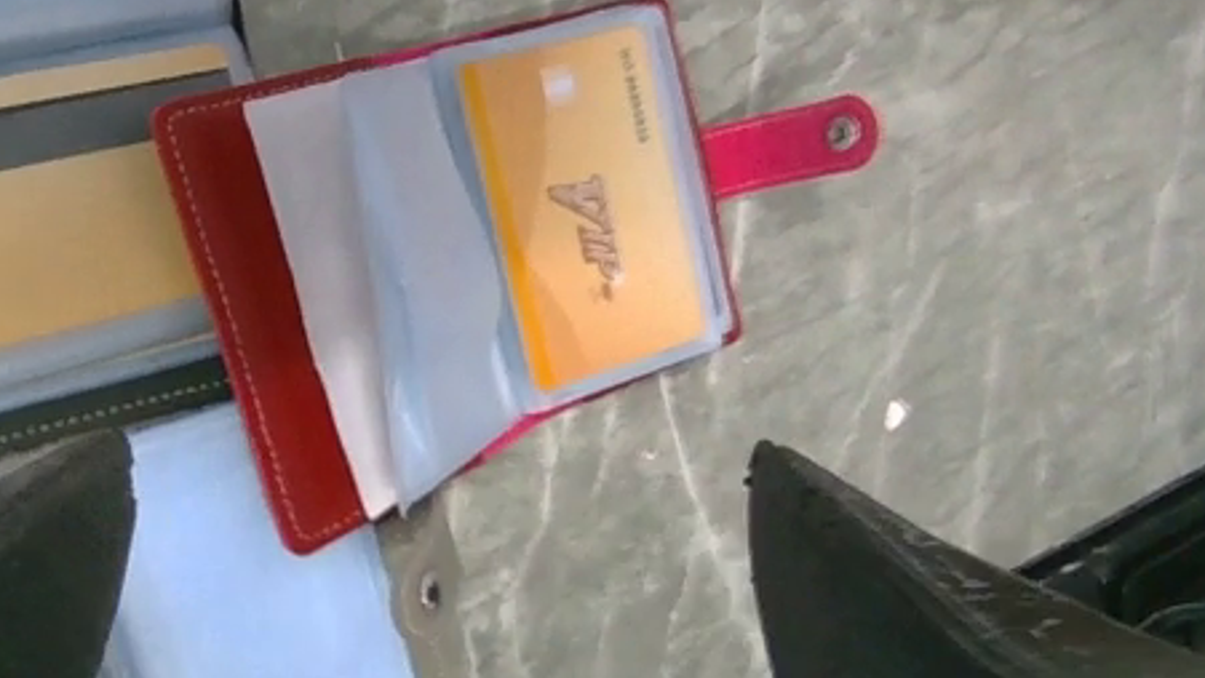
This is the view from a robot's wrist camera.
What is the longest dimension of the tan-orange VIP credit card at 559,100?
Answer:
About 8.7 centimetres.
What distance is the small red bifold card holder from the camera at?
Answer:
About 27.5 centimetres.
